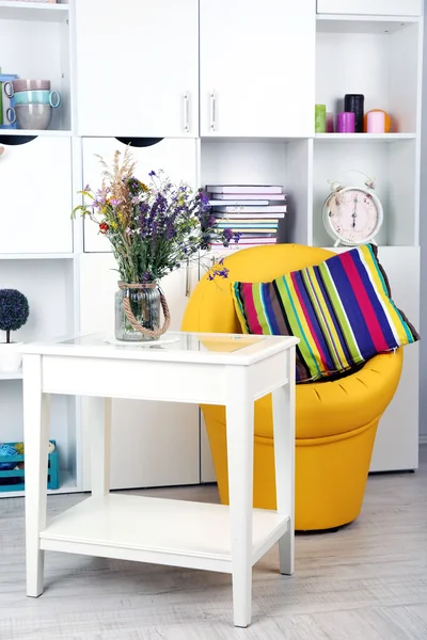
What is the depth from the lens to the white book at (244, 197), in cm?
355.9
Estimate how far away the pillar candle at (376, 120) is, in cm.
370.5
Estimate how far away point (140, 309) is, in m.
2.49
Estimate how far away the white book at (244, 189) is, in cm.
356.1
